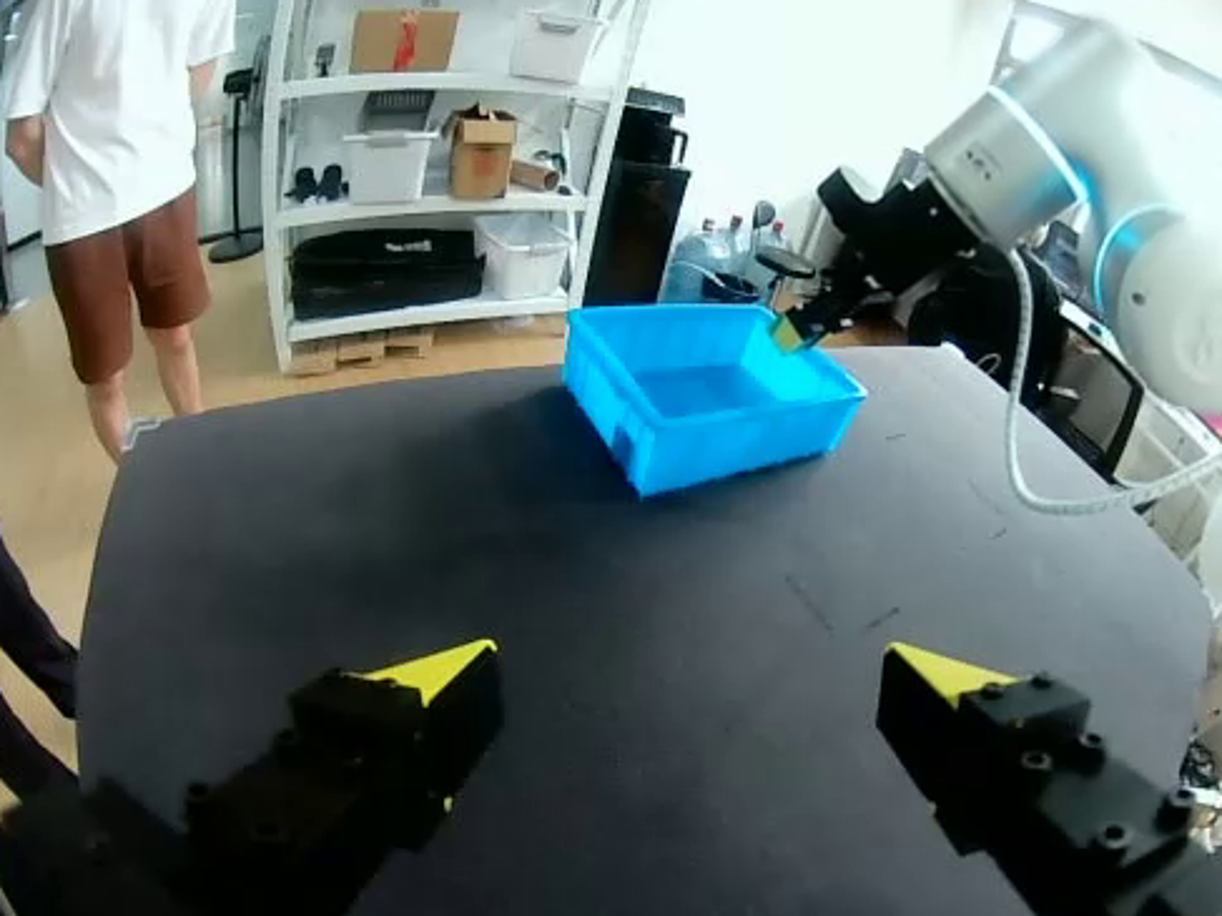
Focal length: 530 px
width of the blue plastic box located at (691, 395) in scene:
9.8 in
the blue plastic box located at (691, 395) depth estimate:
19.8 in
